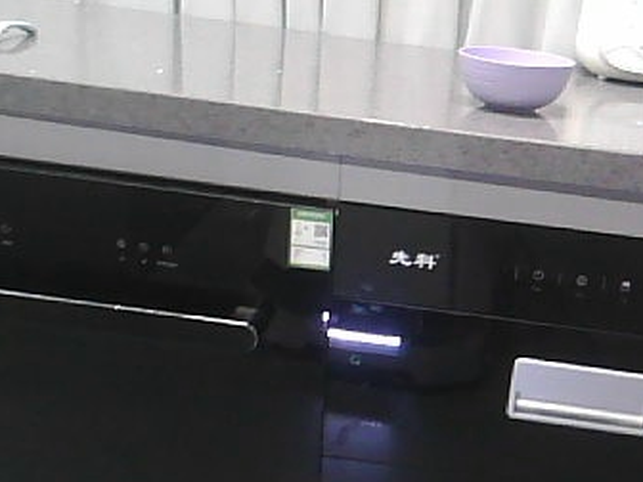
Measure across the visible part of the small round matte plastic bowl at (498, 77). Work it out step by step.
True size ≈ 11.2 cm
Endpoints: (462, 72), (563, 86)
Apparent size = √((563 - 462)² + (86 - 72)²) = 102 px
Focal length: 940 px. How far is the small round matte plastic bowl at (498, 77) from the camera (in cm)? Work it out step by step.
Distance from the camera = focal length × true size / apparent size = 940 × 11.2 / 102 = 103.2 cm
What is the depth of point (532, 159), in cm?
95.2
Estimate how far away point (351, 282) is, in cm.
102.9
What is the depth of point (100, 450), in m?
1.13
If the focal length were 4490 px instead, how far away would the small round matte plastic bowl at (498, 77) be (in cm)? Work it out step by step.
Distance from the camera = focal length × true size / apparent size = 4490 × 11.2 / 102 = 493.0 cm
